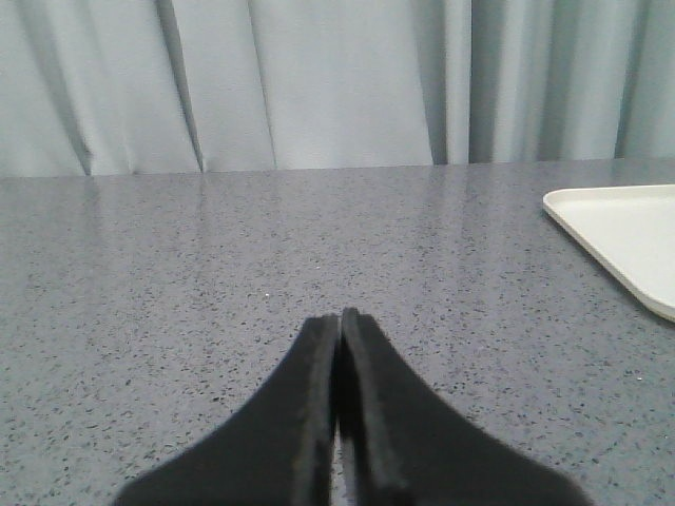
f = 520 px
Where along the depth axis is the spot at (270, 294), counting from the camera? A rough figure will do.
about 33 cm
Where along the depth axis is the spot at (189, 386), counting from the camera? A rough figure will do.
about 25 cm
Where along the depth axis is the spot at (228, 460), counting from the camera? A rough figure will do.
about 6 cm
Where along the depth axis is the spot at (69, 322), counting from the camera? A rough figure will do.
about 31 cm
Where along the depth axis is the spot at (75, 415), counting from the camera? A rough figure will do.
about 23 cm
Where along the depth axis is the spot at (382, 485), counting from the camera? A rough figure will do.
about 6 cm
